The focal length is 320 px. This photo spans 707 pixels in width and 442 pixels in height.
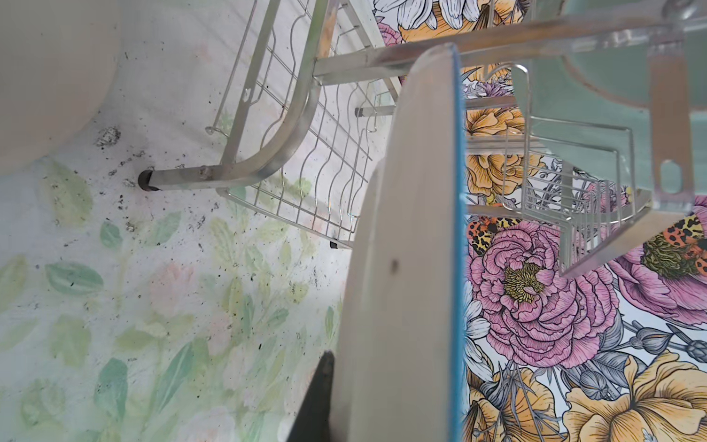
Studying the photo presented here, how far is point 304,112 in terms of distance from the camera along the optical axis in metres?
0.191

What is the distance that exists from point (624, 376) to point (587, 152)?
745mm

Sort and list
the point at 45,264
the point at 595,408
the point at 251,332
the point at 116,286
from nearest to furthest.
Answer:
the point at 45,264 → the point at 116,286 → the point at 251,332 → the point at 595,408

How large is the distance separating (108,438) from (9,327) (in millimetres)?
111

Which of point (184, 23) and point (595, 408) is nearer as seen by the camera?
point (184, 23)

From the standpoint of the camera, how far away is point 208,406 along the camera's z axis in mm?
339

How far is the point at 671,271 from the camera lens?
69.3 centimetres

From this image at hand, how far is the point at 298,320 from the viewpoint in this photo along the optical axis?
0.464 metres

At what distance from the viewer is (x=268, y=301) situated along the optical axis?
0.405 m

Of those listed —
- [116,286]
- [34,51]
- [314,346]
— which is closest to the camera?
[34,51]

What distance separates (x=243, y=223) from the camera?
1.164 ft

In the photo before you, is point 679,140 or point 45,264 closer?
point 679,140

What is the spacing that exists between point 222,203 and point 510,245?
2.503 feet

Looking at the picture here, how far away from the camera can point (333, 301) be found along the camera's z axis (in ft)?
1.799

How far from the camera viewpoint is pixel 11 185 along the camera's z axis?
19.3 centimetres

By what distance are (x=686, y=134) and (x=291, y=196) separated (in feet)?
1.229

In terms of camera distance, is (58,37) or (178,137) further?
(178,137)

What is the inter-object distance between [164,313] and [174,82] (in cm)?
18.7

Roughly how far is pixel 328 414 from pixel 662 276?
0.932 metres

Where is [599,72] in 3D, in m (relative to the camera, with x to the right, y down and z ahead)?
(0.141, -0.080, 0.171)

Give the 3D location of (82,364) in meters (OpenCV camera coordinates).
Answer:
(-0.190, 0.093, 0.237)

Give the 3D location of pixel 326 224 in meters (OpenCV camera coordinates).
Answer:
(-0.043, 0.003, 0.509)

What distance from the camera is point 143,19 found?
9.56 inches
